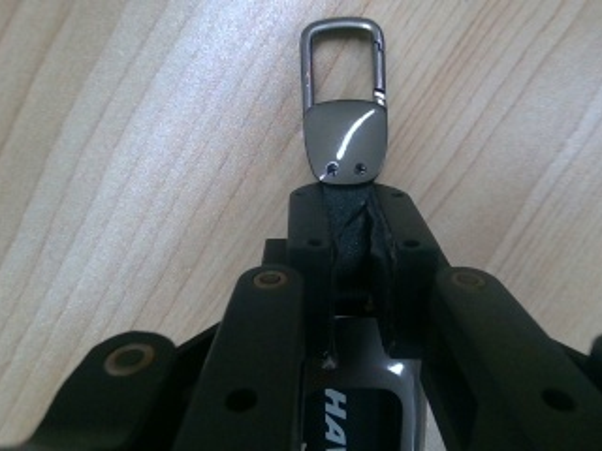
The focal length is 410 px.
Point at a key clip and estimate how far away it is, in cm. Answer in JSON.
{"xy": [345, 136], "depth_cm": 9.1}
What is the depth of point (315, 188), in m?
0.098
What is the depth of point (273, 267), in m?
0.082
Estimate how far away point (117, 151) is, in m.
0.109
